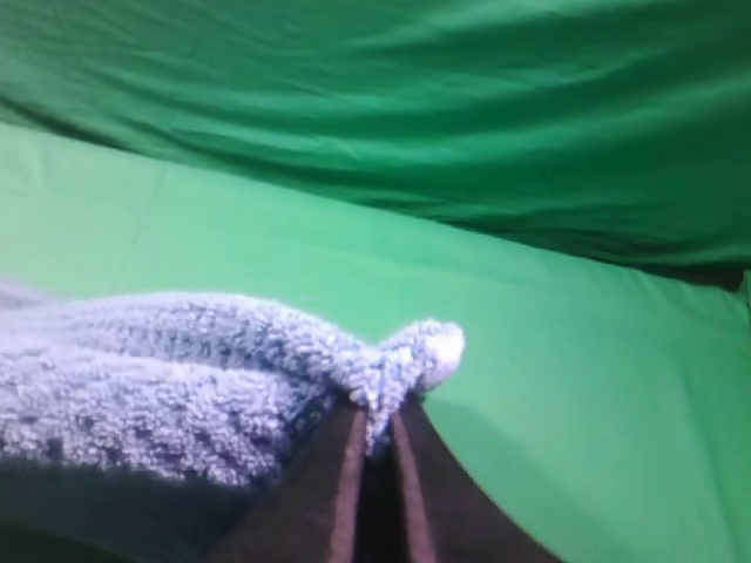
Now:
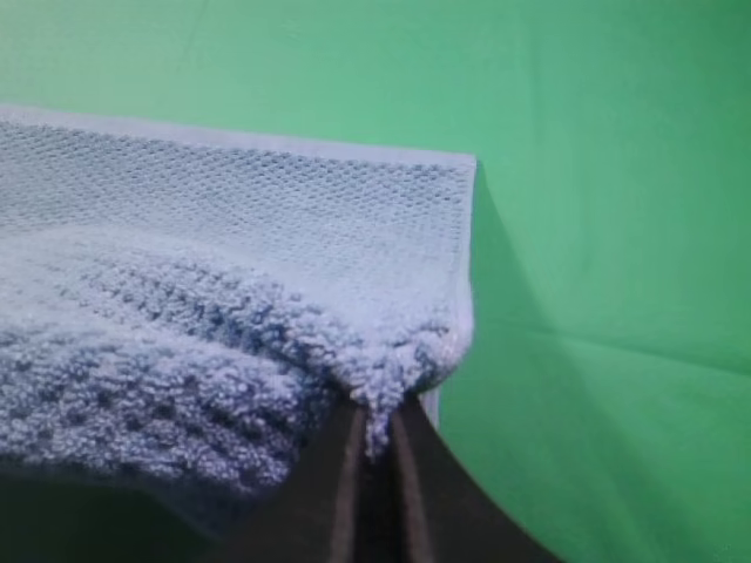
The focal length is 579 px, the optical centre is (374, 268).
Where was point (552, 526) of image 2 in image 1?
out of view
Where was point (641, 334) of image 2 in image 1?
out of view
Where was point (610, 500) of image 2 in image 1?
out of view
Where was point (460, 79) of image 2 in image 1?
hidden
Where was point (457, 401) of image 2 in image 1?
out of view
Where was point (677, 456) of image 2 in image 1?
out of view
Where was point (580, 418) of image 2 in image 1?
out of view
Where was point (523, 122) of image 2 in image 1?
hidden
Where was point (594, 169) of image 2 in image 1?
hidden
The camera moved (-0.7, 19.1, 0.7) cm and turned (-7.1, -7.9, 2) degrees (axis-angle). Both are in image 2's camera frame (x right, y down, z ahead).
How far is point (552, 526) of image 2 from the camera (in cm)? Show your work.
Same point in image 1: out of view, so can't triangulate
Depth by eye ≈ 32.4 cm
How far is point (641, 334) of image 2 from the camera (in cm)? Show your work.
Same point in image 1: out of view, so can't triangulate
Depth by eye ≈ 36.1 cm
